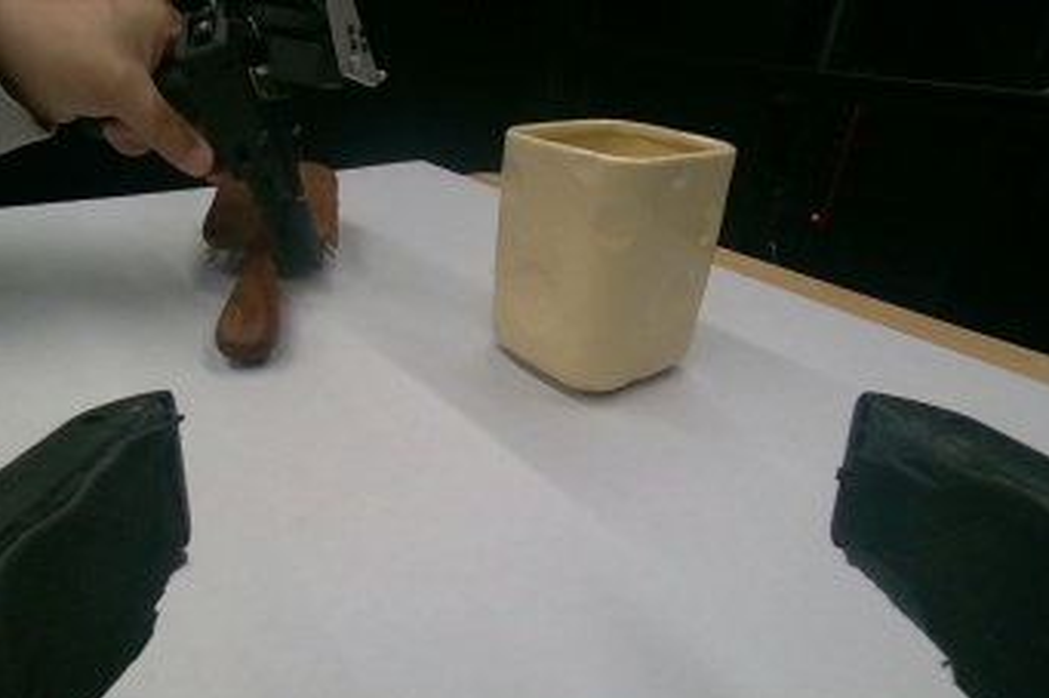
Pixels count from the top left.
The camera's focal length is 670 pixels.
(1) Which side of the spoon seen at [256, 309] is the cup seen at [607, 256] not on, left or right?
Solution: Left.
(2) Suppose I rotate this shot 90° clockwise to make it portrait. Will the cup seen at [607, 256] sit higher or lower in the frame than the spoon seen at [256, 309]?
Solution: Lower.
